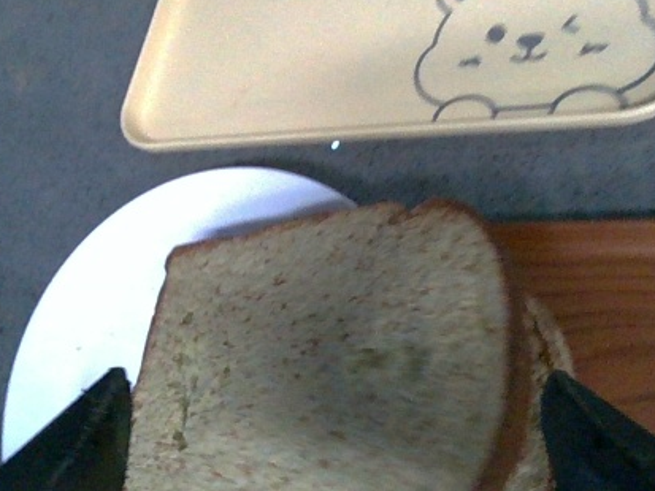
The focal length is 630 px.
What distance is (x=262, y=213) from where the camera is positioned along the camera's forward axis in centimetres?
29.1

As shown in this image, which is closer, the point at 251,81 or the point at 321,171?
the point at 321,171

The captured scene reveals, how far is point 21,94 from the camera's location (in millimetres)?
465

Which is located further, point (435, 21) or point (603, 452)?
point (435, 21)

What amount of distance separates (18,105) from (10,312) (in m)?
0.175

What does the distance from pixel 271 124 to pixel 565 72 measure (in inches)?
5.73

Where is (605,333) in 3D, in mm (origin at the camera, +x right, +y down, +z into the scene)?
(98, 31, 230)

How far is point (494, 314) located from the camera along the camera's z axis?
0.163 metres

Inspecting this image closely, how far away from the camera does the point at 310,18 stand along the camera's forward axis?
1.172 ft

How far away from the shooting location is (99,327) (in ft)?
1.037

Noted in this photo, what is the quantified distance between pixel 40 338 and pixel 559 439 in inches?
11.28

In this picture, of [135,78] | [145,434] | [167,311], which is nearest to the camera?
[145,434]

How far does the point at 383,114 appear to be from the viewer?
12.14 inches

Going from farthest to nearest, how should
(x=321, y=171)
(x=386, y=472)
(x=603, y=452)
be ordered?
(x=321, y=171), (x=386, y=472), (x=603, y=452)

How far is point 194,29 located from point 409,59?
0.160 meters

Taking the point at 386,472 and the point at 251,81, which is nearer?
the point at 386,472

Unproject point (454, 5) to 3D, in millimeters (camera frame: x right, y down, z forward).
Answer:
(62, -118, 315)

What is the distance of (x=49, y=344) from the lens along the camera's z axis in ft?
1.032

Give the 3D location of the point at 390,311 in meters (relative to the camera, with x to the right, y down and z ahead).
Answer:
(0.017, 0.018, 0.178)

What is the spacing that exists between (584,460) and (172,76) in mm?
357

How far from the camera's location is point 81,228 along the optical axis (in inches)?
14.84

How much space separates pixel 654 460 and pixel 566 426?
1.6cm

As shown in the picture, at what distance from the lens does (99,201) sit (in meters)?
0.379
